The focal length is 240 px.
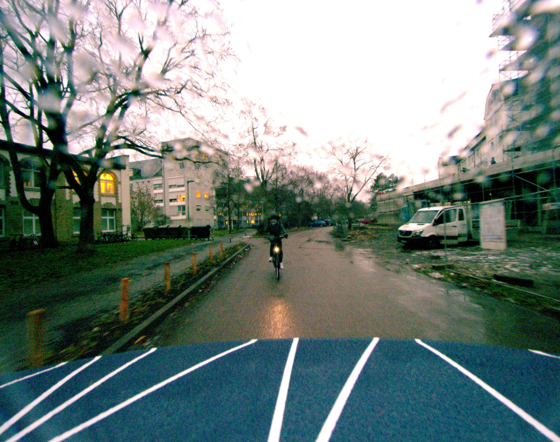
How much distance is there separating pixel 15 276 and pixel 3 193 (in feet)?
50.9

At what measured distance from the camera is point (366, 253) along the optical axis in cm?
1180

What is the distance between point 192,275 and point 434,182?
2997 cm

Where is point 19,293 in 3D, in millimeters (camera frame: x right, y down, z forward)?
(-6127, 1728, 6112)

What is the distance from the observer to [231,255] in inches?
436

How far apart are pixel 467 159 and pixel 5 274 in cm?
7992

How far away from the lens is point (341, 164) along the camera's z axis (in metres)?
27.9

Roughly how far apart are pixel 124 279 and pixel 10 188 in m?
18.9

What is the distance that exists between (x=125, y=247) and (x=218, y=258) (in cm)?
945

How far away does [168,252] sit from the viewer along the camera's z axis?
1284 centimetres

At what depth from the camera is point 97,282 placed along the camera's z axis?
6.79m

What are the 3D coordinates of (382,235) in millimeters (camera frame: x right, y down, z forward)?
(9383, 1287, 20836)

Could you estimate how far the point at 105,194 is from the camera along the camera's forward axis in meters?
23.9

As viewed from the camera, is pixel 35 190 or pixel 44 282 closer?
pixel 44 282

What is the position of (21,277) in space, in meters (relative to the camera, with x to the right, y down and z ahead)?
(-7.78, 1.70, 7.80)

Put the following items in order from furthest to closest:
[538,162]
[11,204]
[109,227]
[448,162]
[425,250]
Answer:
[448,162], [109,227], [11,204], [538,162], [425,250]

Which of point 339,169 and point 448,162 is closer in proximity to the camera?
point 339,169

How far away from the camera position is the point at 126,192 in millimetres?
25371

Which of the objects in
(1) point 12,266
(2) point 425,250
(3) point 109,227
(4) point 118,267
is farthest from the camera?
(3) point 109,227

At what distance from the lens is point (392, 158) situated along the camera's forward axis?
2297 cm

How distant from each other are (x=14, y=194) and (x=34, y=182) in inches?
61.9

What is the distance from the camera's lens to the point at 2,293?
6.09 meters

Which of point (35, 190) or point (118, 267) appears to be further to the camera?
point (35, 190)
